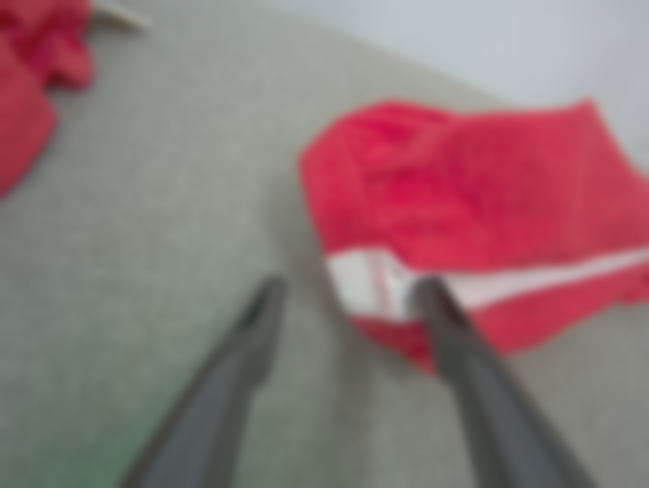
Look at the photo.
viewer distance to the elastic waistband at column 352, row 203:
9.0 centimeters
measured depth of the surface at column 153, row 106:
13.2 centimeters
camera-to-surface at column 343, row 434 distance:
9.6 centimeters
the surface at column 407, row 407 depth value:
10.6 centimeters
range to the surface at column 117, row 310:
9.4 centimeters
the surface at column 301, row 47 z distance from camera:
19.2 centimeters
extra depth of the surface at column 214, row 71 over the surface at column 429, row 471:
5.4 centimeters
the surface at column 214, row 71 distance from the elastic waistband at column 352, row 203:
11.0 centimeters
